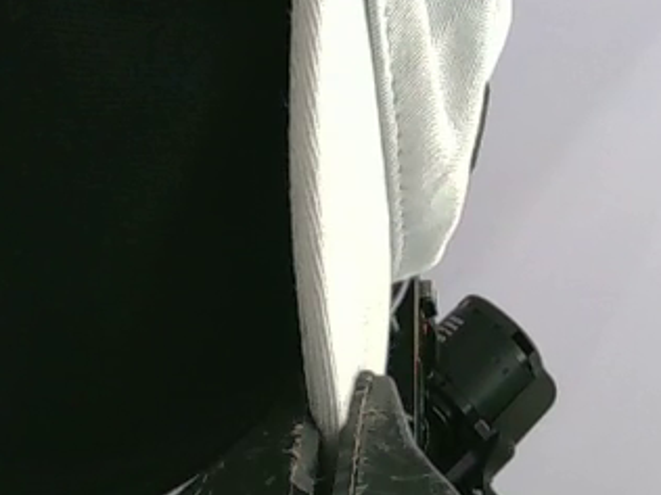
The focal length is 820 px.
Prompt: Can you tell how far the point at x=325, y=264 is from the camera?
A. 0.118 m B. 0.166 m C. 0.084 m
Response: A

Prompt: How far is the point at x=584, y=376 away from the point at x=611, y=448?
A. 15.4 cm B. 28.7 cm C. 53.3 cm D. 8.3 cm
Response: D

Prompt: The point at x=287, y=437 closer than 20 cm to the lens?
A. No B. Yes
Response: B

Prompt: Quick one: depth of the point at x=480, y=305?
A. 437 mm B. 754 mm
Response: A

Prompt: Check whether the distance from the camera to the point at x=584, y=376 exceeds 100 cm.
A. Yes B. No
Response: B

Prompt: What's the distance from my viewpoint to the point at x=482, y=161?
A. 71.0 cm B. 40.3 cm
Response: A

